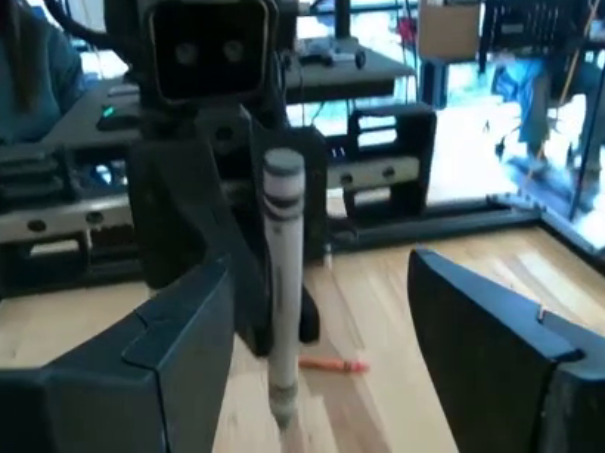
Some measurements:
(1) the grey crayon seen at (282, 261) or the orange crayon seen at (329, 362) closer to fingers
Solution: The grey crayon.
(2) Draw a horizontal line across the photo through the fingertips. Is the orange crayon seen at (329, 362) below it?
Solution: Yes.
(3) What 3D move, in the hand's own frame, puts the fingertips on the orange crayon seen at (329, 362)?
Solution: Right 3.4 cm, down 26.9 cm, forward 28.2 cm.
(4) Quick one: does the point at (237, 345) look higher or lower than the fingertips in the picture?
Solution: Lower.
